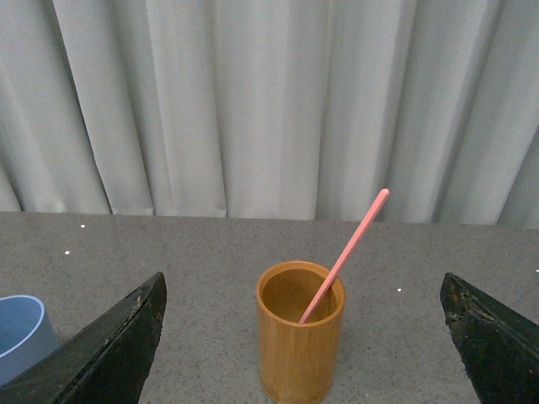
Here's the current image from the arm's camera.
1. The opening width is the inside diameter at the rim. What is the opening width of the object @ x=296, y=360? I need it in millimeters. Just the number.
73
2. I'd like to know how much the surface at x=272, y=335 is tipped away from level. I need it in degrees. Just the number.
89
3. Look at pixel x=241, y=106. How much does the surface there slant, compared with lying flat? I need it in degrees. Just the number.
89
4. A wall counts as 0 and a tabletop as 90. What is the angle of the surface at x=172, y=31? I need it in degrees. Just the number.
1
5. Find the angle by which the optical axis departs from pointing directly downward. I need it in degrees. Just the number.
60
